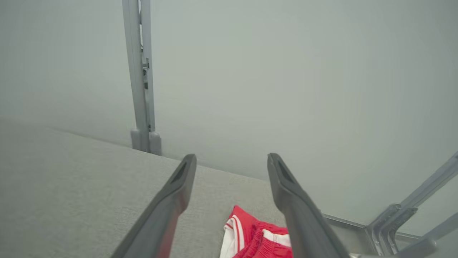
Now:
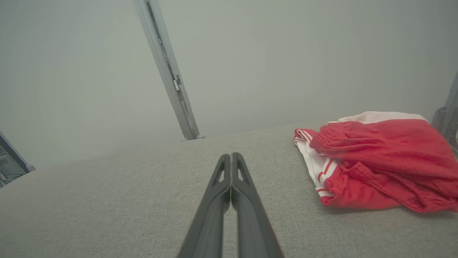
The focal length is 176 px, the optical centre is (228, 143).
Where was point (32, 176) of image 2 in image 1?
out of view
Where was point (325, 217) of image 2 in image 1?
out of view
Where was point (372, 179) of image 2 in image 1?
out of view
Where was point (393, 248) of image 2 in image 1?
out of view
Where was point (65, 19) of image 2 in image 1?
out of view
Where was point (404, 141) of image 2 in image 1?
out of view
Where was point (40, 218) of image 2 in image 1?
out of view
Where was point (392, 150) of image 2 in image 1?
out of view
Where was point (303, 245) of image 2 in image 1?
out of view
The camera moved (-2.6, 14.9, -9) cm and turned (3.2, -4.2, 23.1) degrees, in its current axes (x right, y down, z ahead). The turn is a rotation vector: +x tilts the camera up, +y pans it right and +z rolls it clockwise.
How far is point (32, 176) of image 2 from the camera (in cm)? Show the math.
Match in image 1: out of view, so can't triangulate
Depth ≈ 50.7 cm
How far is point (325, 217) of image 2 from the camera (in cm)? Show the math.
Match in image 1: out of view, so can't triangulate
Depth ≈ 20.6 cm
